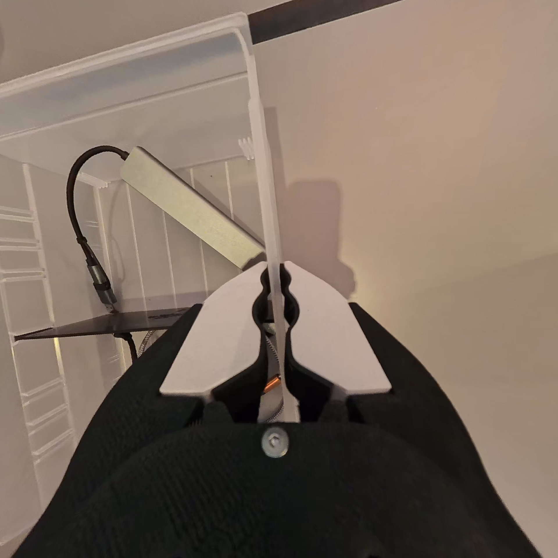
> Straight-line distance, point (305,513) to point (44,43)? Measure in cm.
41.0
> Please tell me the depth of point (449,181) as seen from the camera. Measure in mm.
184
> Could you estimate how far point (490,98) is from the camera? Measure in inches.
6.9
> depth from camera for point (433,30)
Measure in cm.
17.7
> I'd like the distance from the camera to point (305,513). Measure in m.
0.041
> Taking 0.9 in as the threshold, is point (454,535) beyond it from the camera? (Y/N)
Y.
